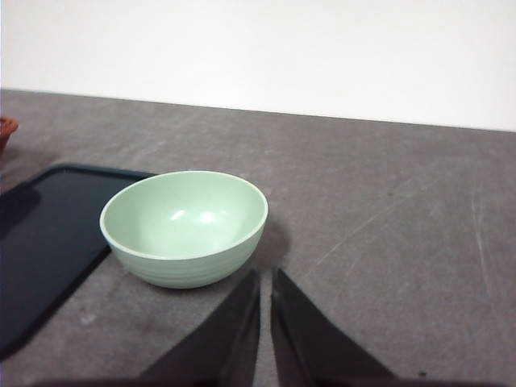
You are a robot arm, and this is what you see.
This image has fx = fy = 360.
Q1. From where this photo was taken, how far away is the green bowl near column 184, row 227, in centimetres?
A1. 37 cm from the camera.

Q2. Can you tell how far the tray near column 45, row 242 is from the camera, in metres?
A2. The camera is 0.35 m from the tray near column 45, row 242.

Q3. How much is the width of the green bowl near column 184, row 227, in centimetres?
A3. That'd be about 12 cm.

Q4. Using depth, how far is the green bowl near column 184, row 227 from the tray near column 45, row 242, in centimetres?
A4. About 13 cm.

